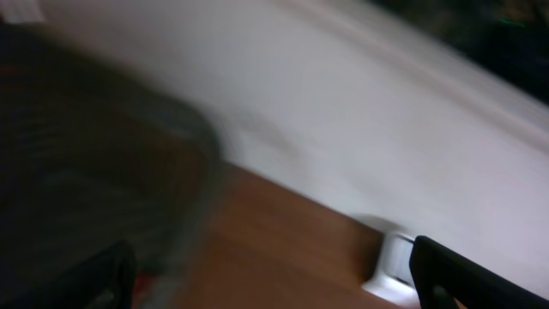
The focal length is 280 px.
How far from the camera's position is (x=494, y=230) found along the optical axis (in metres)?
0.532

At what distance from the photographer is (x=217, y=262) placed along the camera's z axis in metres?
0.509

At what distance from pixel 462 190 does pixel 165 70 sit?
1.814 ft

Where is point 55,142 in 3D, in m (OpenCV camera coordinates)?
(-0.375, -0.023, 0.468)

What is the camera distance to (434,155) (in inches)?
17.28

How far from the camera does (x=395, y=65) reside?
1.152 feet

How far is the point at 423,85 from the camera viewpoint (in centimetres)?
35.9

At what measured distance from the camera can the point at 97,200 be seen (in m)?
0.454

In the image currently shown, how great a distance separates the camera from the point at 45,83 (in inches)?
17.45

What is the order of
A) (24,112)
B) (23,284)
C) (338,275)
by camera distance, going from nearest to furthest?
(23,284), (24,112), (338,275)

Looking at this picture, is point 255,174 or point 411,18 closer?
point 411,18

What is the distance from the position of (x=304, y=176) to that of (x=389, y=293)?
28.9 centimetres

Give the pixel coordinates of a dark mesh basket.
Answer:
(104, 172)

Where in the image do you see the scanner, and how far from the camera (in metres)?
(394,263), 0.552 metres

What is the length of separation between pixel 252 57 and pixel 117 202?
1.063 feet

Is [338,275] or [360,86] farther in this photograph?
[338,275]

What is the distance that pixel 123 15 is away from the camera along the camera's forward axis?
0.413 meters

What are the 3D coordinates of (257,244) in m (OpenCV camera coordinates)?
(-0.036, 0.175, 0.551)

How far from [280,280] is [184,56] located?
1.429ft
